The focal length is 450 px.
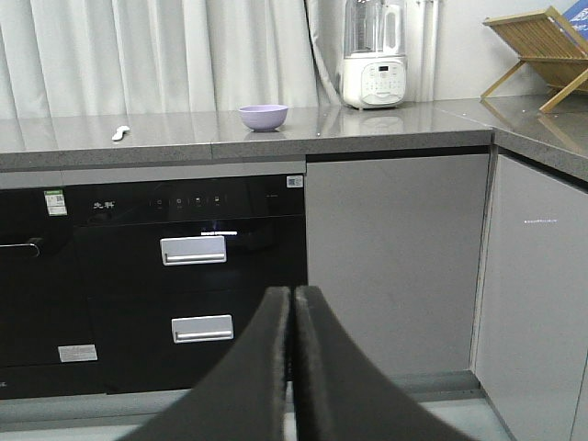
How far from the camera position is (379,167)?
1137mm

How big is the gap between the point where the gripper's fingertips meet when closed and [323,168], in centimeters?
102.4

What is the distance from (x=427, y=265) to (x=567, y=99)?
77.2 cm

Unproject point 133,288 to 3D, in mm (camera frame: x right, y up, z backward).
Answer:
(-424, -221, -1226)

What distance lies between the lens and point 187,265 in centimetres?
121.2

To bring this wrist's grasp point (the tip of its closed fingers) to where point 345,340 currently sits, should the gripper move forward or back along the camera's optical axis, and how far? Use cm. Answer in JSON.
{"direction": "back", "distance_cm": 3.0}

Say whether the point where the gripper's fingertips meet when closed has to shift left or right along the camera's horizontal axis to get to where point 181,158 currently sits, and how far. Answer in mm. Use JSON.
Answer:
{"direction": "left", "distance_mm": 267}

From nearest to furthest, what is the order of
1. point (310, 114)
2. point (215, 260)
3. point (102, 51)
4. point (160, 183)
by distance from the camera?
point (160, 183), point (215, 260), point (310, 114), point (102, 51)

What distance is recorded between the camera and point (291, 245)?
3.960 ft

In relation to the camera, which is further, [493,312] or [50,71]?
[50,71]

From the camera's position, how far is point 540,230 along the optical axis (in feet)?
3.126

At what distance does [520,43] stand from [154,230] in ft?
4.261

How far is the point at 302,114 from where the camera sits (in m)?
1.521

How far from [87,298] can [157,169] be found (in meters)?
0.411

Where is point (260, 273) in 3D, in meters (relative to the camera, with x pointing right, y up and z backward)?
(-0.088, -0.181, -1.230)

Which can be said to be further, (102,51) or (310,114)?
(102,51)

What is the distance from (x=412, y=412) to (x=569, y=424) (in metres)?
1.037

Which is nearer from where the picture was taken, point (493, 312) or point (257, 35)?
point (493, 312)

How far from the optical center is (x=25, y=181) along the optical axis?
1.114m

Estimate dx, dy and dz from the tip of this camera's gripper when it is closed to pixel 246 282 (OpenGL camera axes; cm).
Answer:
(-12.6, -17.6, -111.7)

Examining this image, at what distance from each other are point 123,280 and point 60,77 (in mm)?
869

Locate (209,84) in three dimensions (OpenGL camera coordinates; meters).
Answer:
(-0.301, 0.438, -1.664)

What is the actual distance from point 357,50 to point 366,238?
73.7 centimetres

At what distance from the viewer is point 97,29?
159.5cm

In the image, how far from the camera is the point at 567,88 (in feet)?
4.045

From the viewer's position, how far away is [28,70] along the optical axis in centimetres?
163.3

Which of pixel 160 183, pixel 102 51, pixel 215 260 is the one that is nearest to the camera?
pixel 160 183
